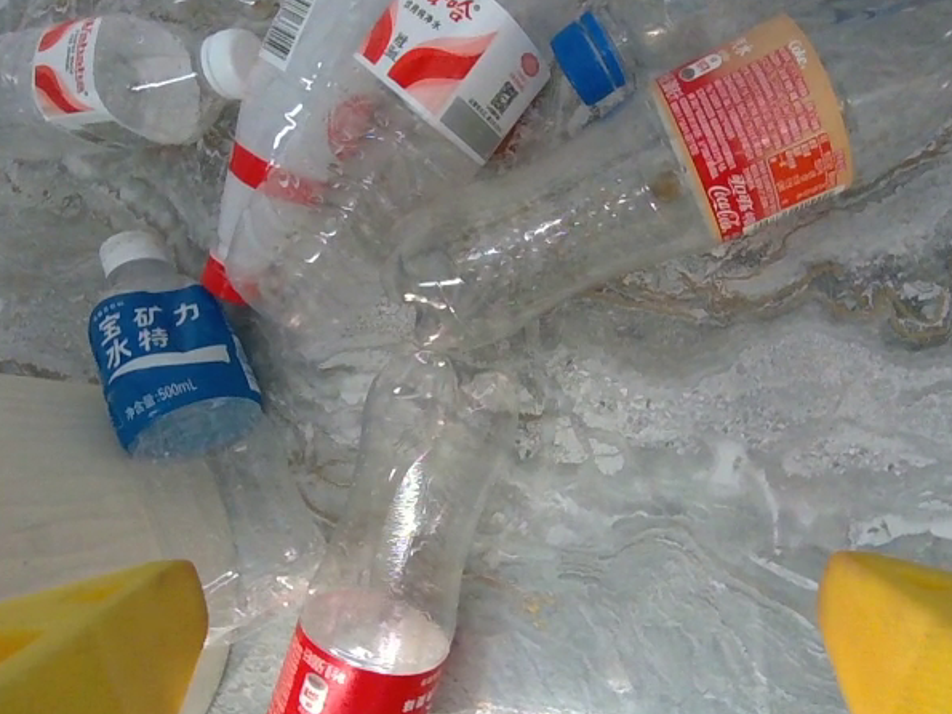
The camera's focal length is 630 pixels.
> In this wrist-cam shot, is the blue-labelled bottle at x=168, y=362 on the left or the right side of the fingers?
left
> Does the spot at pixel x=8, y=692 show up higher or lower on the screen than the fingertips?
lower
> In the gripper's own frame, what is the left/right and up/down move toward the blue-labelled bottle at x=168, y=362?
15.2 cm to the left / 5.2 cm down
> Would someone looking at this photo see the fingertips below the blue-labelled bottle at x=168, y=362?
yes
